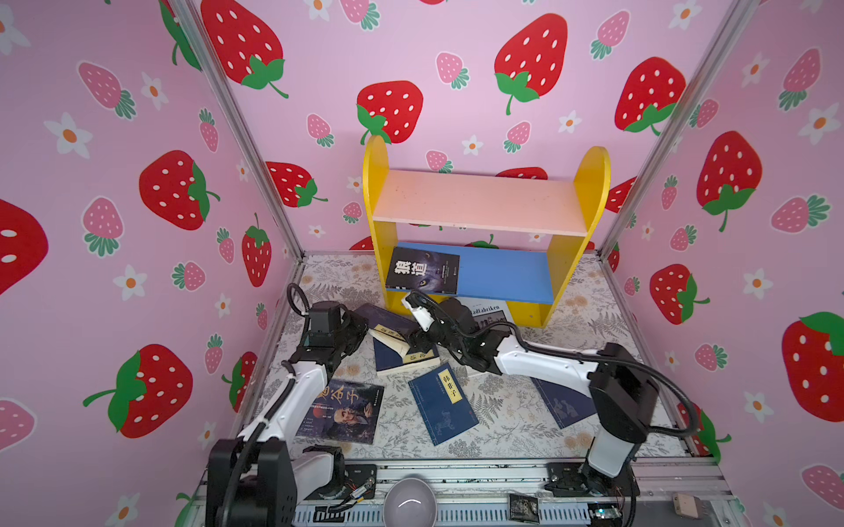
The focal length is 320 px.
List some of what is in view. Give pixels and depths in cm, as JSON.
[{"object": "dark portrait cover book", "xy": [348, 411], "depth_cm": 84.9}, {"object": "yellow wooden bookshelf", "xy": [392, 198], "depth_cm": 79.3}]
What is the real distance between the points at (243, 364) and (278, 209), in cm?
51.3
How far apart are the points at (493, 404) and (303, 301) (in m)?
0.563
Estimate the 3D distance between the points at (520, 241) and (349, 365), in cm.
76.8
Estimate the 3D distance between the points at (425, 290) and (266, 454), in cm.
58.7
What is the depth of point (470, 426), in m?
0.826
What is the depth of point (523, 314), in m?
1.019
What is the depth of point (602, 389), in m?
0.452
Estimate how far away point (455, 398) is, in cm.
87.1
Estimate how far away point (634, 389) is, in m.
0.489
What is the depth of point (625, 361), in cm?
49.0
